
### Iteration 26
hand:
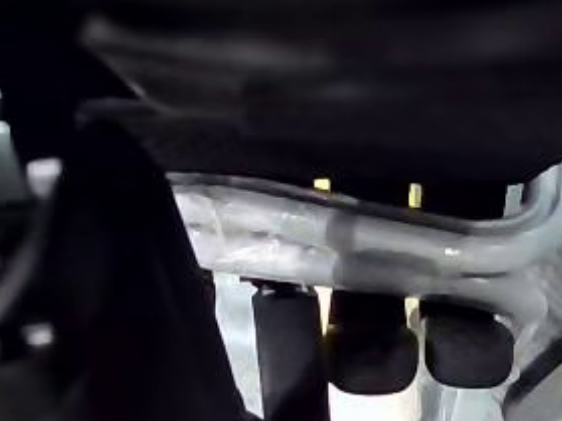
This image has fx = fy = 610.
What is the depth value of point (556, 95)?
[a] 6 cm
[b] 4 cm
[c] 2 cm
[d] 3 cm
a
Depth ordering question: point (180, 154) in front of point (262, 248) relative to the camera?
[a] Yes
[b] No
a
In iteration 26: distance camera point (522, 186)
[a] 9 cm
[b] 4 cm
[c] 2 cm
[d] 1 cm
a

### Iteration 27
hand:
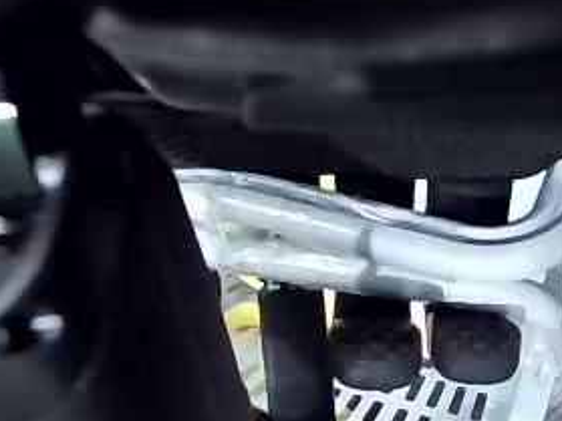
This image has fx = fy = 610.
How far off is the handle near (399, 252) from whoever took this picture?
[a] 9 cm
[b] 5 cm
a
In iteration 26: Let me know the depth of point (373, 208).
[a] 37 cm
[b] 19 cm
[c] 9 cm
c
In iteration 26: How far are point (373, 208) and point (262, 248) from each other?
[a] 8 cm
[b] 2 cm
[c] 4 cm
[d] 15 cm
b
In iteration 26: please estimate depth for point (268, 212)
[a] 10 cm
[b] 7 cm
a
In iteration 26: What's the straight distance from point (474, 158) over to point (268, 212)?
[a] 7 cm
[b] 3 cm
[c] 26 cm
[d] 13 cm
b
